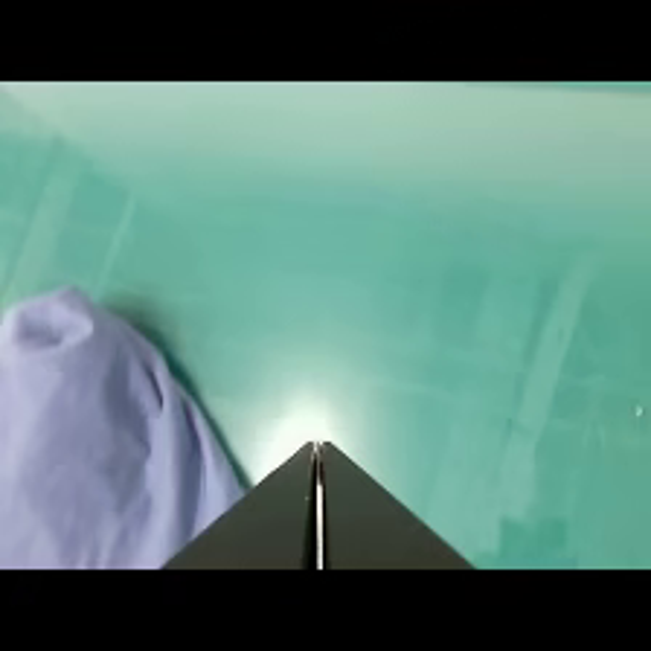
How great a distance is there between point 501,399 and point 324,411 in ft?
0.446

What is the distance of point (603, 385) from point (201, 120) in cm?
42.9

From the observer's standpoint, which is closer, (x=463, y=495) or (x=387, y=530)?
(x=387, y=530)

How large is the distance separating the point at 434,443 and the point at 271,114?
337 millimetres

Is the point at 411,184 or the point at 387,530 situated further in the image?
the point at 411,184

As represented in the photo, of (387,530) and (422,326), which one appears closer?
(387,530)

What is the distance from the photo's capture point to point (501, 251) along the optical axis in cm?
51.8

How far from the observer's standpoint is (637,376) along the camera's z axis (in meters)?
0.466

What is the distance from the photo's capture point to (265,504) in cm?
12.8

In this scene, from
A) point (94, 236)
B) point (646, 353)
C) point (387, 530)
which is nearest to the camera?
point (387, 530)

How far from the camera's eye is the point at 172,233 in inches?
24.60

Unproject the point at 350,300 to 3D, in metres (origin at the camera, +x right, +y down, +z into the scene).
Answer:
(0.056, -0.050, 0.550)

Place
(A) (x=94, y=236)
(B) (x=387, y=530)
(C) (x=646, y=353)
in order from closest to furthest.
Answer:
1. (B) (x=387, y=530)
2. (C) (x=646, y=353)
3. (A) (x=94, y=236)

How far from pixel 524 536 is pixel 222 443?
0.244m

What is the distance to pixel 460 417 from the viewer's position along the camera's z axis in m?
0.498

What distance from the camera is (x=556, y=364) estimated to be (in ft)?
1.590

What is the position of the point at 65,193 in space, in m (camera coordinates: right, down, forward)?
(-0.222, -0.172, 0.681)

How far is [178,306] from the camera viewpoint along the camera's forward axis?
1.980 feet

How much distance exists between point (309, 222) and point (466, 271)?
5.61 inches

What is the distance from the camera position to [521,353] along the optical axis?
0.494 m

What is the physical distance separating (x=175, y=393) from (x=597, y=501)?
13.23 inches

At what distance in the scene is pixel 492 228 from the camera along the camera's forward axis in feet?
1.719

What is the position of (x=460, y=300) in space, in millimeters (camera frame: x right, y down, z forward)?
(139, -47, 519)
